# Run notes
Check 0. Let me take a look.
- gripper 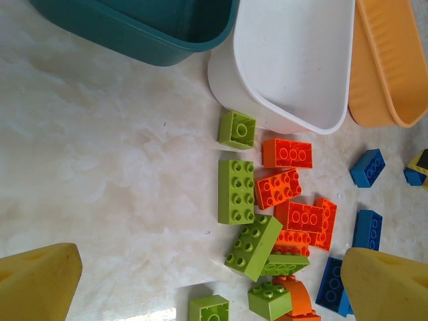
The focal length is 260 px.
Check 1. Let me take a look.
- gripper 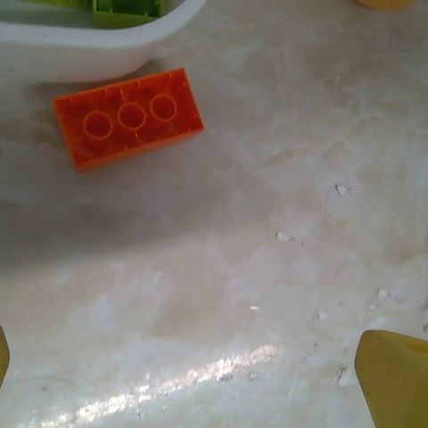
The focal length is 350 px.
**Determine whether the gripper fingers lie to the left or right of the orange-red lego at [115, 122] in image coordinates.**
Right

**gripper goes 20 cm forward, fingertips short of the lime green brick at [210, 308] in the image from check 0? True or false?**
False

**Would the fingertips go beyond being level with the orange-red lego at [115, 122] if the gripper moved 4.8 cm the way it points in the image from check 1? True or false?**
False

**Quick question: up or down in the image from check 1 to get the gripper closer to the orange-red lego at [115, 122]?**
Up

